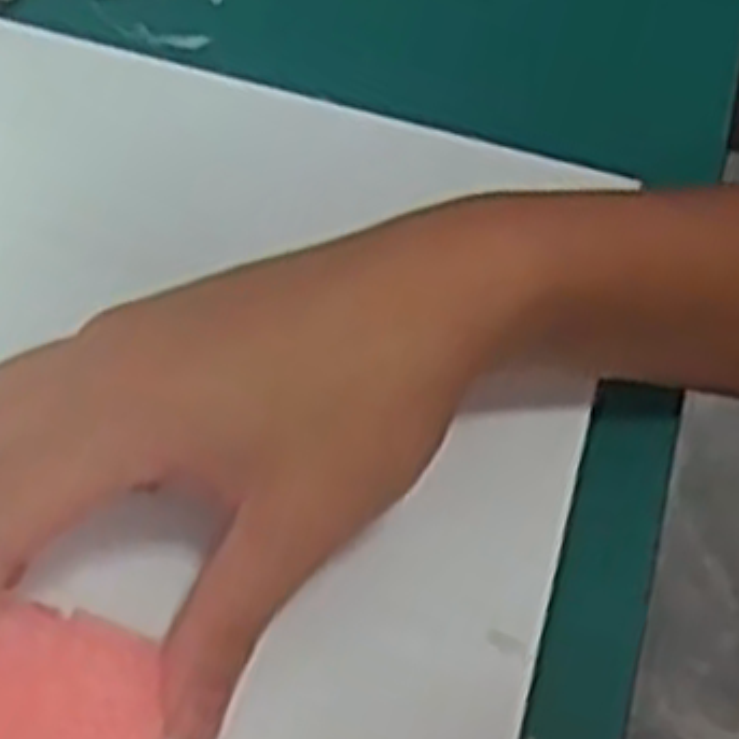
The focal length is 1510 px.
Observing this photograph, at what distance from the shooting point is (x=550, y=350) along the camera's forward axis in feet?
1.197

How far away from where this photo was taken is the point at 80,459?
0.325m

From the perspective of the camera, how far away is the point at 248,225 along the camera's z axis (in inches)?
17.26

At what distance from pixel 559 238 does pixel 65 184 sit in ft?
0.505

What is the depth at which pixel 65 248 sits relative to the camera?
1.406 ft

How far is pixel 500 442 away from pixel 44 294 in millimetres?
134

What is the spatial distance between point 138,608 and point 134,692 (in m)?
0.024

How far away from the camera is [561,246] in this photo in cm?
35.3

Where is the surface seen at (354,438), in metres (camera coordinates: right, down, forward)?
(-0.004, 0.015, 0.335)

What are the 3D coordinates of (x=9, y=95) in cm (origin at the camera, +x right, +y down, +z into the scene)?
(-10.7, -8.1, 43.6)

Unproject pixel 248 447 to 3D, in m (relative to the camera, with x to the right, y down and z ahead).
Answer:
(-0.026, 0.017, 0.332)

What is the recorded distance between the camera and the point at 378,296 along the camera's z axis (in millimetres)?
344

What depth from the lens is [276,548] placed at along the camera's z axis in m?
0.340

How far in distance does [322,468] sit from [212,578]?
3.5cm

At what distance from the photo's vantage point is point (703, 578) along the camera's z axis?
1193 mm

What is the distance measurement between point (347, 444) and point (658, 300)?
0.083 m

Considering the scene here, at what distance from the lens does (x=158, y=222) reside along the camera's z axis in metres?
0.435
